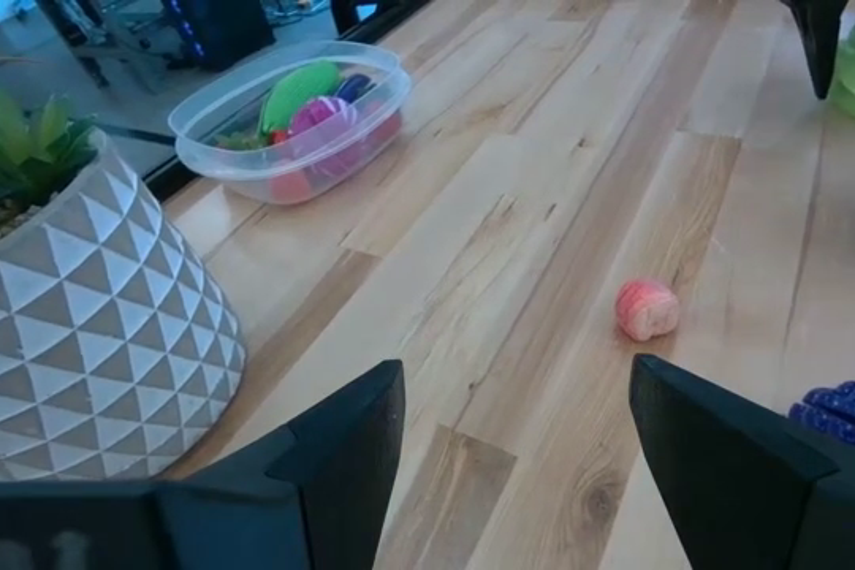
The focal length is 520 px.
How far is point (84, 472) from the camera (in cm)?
21.2
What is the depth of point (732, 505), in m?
0.071
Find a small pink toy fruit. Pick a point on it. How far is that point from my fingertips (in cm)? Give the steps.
Where the fingertips would meet: at (515, 380), depth ≈ 11.0 cm
Small pink toy fruit: at (646, 307), depth ≈ 23.1 cm
Ahead = object depth - fingertip depth = 23.1 - 11.0 = 12.1 cm
Right of the fingertips ≈ 7.1 cm
Down from the fingertips ≈ -1.1 cm
Straight-line distance = √(ahead² + right² + down²) = √(12.1² + 7.1² + (-1.1)²) = 14.1 cm
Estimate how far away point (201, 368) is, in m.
0.238
